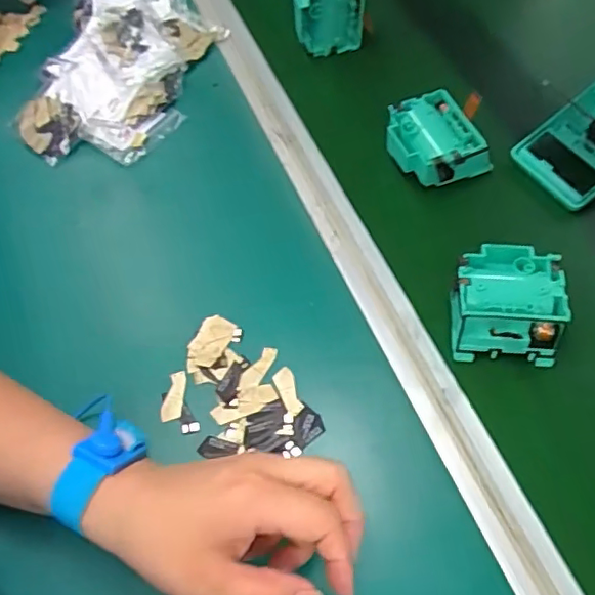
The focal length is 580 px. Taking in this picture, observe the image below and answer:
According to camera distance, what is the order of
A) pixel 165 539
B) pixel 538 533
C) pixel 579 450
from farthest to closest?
pixel 579 450, pixel 538 533, pixel 165 539

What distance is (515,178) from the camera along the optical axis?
1.798ft

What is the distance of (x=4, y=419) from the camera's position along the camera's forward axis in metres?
0.331

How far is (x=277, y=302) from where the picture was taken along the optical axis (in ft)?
1.686

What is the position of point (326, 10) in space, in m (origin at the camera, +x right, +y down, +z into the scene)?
(0.029, -0.284, 0.582)

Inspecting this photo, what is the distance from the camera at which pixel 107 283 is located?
532 mm

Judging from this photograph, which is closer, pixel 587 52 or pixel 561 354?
pixel 561 354

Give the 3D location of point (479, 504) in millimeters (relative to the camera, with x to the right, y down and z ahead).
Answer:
(121, 137, 379)

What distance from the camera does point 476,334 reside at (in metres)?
0.418

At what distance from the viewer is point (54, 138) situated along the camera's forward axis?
55.5cm

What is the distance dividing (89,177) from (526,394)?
1.375ft

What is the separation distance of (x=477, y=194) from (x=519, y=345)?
0.212m

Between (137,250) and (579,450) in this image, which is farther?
(137,250)

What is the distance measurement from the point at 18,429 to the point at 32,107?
0.378 meters

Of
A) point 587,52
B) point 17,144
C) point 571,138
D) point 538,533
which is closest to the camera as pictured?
point 538,533

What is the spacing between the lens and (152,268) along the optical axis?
523 millimetres

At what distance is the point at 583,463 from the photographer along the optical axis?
0.406m

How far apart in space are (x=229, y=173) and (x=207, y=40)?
19.3 cm

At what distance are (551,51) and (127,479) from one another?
2.283 feet

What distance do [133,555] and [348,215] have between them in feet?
1.066

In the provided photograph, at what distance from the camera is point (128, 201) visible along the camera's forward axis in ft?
1.735

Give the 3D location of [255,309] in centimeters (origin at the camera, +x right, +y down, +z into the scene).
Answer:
(-3.7, 1.1, 51.9)

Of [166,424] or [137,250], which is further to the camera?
[137,250]
